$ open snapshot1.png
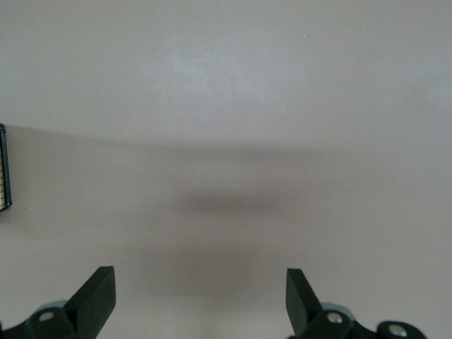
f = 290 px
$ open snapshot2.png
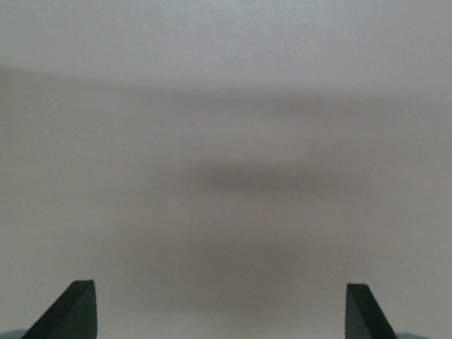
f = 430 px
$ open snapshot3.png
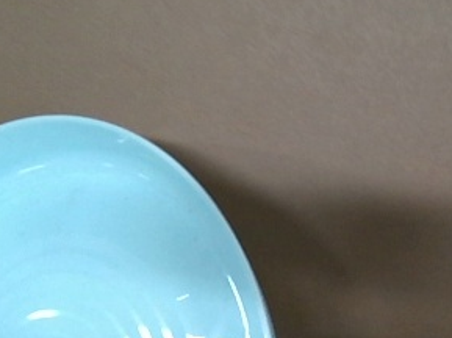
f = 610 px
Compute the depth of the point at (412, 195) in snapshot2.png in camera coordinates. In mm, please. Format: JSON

{"answer_mm": 541}

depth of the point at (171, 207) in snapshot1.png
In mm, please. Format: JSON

{"answer_mm": 553}

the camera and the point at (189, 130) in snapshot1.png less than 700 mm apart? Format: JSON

{"answer": true}

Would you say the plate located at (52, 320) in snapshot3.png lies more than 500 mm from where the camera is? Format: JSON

{"answer": false}

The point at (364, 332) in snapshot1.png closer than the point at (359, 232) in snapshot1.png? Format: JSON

{"answer": true}

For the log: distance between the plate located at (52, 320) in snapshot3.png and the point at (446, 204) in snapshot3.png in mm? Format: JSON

{"answer_mm": 141}

